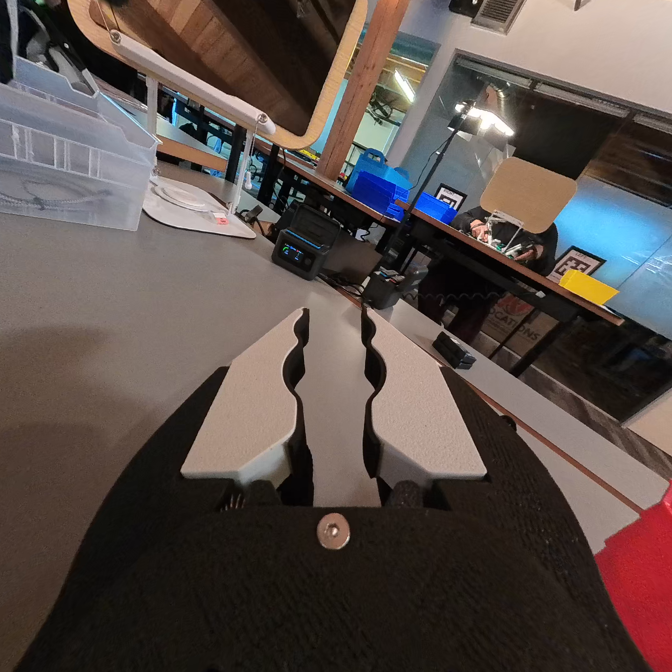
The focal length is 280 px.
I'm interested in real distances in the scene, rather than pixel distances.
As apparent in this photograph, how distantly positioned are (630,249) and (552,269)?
5.434 feet

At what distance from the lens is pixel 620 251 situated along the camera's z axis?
9.127ft

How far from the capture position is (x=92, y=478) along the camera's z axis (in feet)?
0.42

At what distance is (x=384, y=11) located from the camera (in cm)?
220.1

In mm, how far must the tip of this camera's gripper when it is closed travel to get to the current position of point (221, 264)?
263

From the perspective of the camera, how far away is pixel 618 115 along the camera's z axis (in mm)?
2603

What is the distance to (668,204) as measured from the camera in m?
2.58

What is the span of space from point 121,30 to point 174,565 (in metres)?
0.58

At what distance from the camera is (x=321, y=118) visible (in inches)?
16.22

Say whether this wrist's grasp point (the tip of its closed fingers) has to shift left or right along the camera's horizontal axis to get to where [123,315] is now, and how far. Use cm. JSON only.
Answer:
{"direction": "left", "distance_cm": 16.4}

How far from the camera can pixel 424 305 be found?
7.253ft

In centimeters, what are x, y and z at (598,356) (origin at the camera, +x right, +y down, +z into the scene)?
(284.6, 22.2, 305.9)

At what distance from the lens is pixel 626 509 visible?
0.31 meters

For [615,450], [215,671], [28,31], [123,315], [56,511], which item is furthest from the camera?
[28,31]

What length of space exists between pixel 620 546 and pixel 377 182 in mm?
1889

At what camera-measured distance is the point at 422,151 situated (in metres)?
3.51

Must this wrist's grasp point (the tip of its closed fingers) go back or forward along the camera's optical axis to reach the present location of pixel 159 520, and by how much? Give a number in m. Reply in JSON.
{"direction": "back", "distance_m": 0.098}

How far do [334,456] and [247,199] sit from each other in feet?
2.29

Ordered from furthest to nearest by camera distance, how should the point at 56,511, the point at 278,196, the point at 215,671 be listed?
the point at 278,196
the point at 56,511
the point at 215,671

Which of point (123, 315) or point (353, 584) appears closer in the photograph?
point (353, 584)

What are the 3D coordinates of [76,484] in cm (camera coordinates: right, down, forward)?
(-11.5, 6.6, 12.5)

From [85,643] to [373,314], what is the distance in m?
0.11

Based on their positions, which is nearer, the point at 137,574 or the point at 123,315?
the point at 137,574

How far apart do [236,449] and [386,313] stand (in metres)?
0.43

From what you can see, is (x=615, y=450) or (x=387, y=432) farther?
(x=615, y=450)

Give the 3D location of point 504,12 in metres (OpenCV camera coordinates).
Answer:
(1.660, -3.177, 2.771)

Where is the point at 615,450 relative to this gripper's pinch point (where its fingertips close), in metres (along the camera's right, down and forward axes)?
(0.430, 0.189, 0.280)
